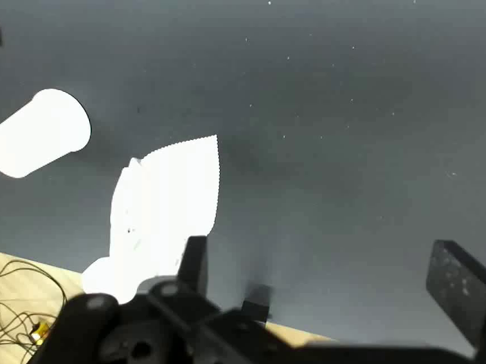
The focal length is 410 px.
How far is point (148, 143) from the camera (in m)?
0.57
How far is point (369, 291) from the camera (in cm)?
62.3
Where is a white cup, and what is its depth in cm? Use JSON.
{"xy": [38, 133], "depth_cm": 50.0}
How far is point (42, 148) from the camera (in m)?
0.50
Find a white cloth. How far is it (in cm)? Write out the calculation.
Location: (170, 195)
Opposite edges: (111, 198), (208, 234)
Apparent size = √((208 - 111)² + (234 - 198)²) = 103 px
Actual size ≈ 8.6 cm
Distance = focal length · actual size / apparent size = 410 · 8.6 / 103 = 34.2 cm
